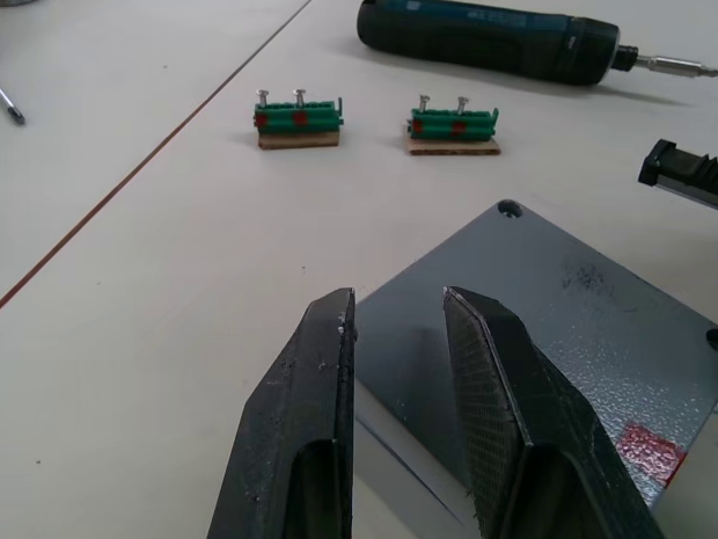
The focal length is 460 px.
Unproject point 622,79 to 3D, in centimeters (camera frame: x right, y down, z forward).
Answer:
(18.3, -13.2, 31.7)

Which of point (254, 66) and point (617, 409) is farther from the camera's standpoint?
point (254, 66)

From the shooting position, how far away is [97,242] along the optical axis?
0.202 m

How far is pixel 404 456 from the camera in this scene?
0.346 feet

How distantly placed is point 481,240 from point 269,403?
0.085m

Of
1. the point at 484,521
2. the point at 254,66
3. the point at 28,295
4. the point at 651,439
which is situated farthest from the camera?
the point at 254,66

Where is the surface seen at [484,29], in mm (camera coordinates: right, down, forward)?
(81, -154, 293)

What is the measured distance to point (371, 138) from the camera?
0.259 meters

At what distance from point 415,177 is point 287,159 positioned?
6.8 centimetres

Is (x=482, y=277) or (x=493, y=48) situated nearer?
(x=482, y=277)

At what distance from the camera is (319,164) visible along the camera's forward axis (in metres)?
0.242

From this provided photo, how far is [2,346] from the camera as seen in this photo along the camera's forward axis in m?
0.168

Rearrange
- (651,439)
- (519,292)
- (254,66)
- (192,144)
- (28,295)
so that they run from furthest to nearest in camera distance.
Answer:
(254,66) → (192,144) → (28,295) → (519,292) → (651,439)

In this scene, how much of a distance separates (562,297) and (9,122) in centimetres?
30.1

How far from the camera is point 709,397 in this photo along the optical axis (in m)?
0.103

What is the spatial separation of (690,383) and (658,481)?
27 millimetres

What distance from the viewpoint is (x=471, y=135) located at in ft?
0.818

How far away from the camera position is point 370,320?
4.32 inches

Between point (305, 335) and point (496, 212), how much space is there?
0.085 m

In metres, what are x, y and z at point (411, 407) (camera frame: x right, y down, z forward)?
(0.011, 0.029, 0.096)

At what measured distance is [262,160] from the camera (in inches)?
9.55

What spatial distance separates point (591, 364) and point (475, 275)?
0.034 metres

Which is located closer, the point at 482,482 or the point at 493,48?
the point at 482,482
